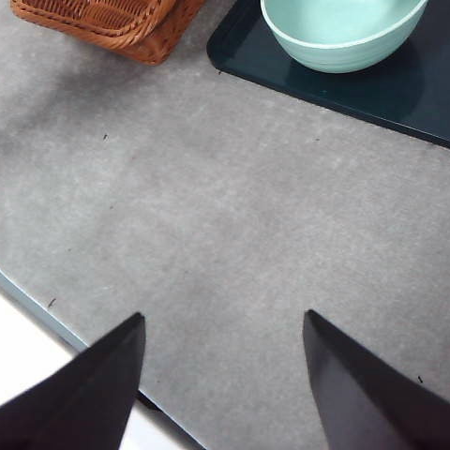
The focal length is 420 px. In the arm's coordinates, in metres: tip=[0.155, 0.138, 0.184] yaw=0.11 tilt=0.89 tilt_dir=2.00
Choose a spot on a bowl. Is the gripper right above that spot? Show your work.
Bowl: pixel (340, 33)
Going straight down, the gripper lands at: (316, 384)
Error right in the image ≈ 0.046 m
Error up in the image ≈ 0.272 m
Image right, in the arm's axes = (cos(yaw), sin(yaw)) = (cos(0.11), sin(0.11)) = (0.994, 0.110)
Image up, in the arm's axes = (-sin(yaw), cos(yaw)) = (-0.110, 0.994)
Move = error right × image right + error up × image up = 0.046 × (0.994, 0.110) + 0.272 × (-0.110, 0.994) = (0.016, 0.275) m
Goal = tip + move = (0.155, 0.138) + (0.016, 0.275) = (0.171, 0.413) m
Distance to move = √(0.016² + 0.275²) = 0.275 m
Lined up (within 0.02 m)? 0.275 ≥ 0.02, so no
